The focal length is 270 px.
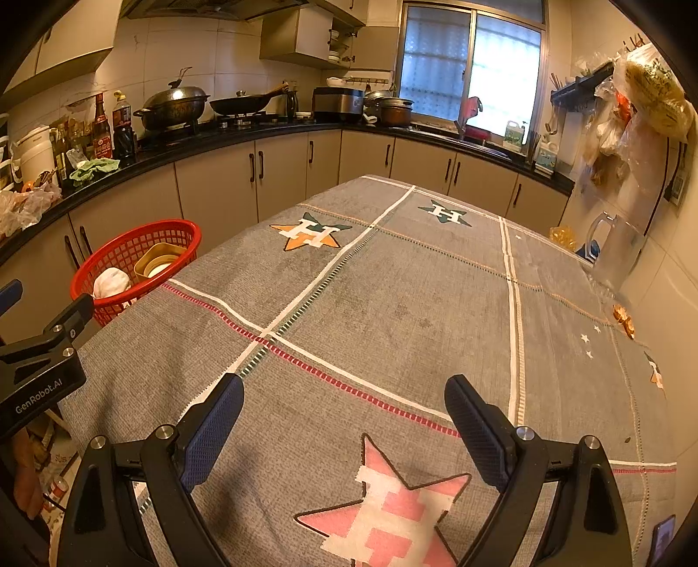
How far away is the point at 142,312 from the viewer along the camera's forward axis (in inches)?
7.92

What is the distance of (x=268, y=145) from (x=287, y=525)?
1244 mm

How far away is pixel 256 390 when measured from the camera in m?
0.167

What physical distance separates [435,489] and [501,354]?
0.463ft

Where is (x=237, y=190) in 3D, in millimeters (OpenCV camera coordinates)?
(-438, -457, 974)

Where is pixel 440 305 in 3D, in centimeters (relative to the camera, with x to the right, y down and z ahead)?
(9.6, 0.5, 25.5)

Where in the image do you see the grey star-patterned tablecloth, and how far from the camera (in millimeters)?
(393,297), 257 millimeters

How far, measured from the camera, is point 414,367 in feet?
0.647

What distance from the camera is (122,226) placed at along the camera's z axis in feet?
1.889

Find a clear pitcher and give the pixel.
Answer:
(615, 255)

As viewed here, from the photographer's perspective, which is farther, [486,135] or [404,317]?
[486,135]

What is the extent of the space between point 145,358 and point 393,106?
1964 millimetres

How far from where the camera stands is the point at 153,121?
2.240 feet

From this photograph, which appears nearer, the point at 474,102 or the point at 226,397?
the point at 226,397

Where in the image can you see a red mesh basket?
(127, 249)

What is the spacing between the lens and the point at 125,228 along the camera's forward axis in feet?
1.932

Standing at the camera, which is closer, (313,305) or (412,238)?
(313,305)

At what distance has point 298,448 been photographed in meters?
0.141

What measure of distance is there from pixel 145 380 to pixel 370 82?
229.7 centimetres

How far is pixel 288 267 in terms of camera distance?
0.911 ft
